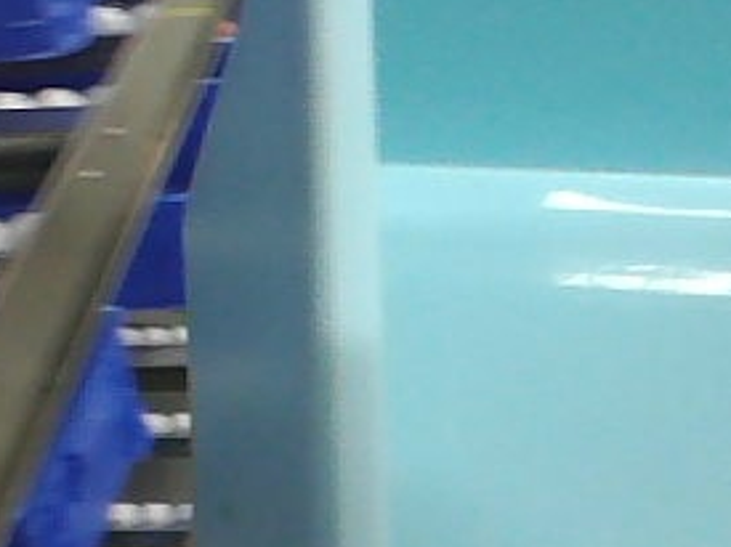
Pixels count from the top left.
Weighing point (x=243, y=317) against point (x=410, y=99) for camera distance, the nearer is point (x=243, y=317).
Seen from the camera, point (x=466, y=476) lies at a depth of 23 centimeters.
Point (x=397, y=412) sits 23 centimeters from the camera.
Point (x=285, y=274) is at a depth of 13 centimeters.
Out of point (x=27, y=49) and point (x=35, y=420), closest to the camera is point (x=35, y=420).
